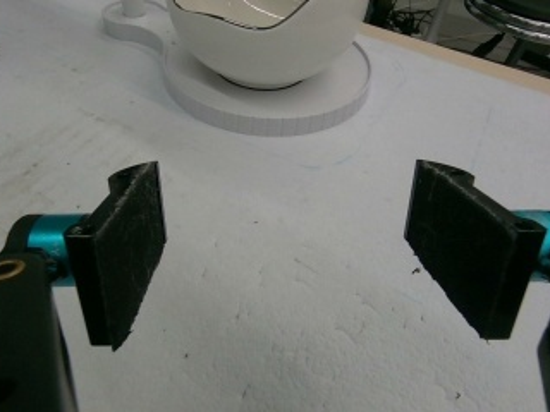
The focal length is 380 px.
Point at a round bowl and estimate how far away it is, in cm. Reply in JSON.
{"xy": [267, 42], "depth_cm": 21.6}
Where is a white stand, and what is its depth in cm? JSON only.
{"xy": [303, 109], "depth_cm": 25.9}
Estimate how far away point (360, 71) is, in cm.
29.8
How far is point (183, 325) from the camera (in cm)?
16.8
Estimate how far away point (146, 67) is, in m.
0.31
